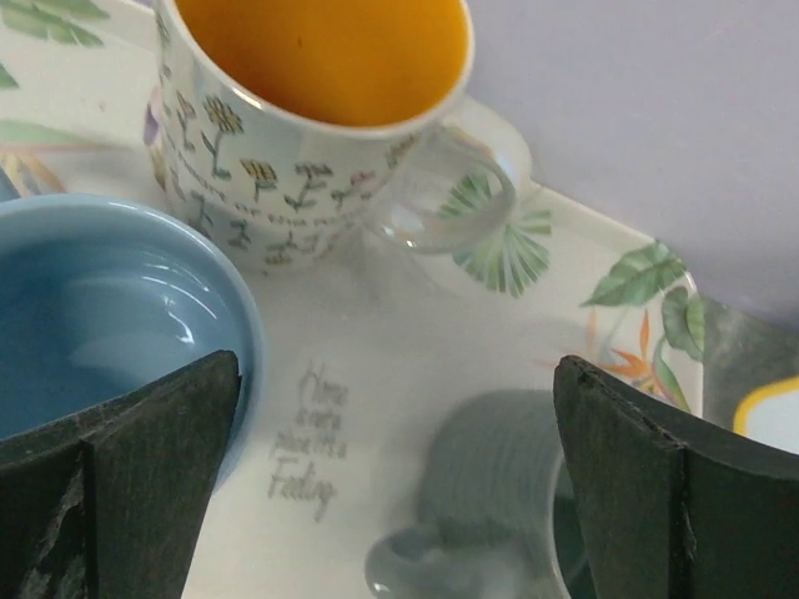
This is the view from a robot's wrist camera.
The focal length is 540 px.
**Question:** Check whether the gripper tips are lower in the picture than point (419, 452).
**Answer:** no

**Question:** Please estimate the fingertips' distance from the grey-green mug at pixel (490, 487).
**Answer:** 82 mm

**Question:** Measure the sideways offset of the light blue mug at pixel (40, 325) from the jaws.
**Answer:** 101 mm to the left

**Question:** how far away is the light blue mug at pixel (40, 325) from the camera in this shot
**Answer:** 152 mm

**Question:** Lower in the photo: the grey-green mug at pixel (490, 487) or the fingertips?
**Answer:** the grey-green mug at pixel (490, 487)

